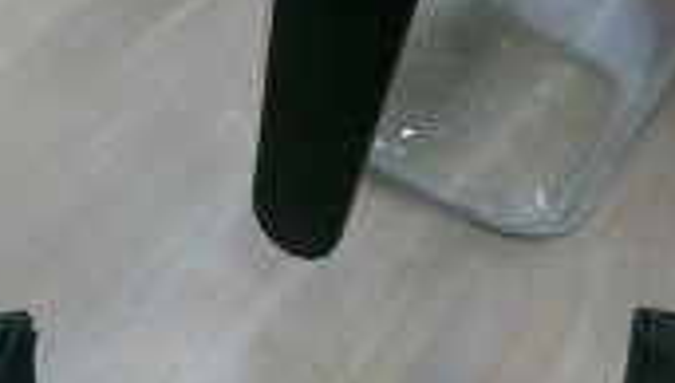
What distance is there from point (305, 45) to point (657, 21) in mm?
132

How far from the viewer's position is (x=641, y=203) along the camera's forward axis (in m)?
0.176

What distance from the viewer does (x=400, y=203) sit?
16.9 centimetres

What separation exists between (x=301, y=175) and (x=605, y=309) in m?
0.069

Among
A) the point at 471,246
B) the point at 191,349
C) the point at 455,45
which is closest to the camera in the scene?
the point at 191,349

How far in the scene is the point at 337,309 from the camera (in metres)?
0.151

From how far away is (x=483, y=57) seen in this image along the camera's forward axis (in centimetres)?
19.9

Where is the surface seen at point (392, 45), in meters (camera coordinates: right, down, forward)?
(0.006, -0.017, 0.108)

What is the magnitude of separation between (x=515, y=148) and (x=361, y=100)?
3.01 inches

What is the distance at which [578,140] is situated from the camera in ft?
0.608

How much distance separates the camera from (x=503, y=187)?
0.568ft

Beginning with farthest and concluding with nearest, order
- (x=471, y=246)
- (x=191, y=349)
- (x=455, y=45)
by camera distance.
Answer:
(x=455, y=45), (x=471, y=246), (x=191, y=349)

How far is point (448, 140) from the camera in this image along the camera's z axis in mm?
181

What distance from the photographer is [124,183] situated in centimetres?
16.4

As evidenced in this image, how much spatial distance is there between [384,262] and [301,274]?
0.016m

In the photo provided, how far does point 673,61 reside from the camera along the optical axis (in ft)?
0.678

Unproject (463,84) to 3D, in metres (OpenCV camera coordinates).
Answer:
(0.027, -0.022, 0.193)

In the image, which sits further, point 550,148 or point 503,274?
point 550,148

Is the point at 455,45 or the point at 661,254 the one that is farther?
the point at 455,45

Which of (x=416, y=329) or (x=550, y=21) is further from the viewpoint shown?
(x=550, y=21)

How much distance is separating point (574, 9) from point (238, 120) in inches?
3.48

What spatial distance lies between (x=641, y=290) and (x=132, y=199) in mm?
96

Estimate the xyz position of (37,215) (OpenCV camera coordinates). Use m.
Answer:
(-0.056, 0.004, 0.156)
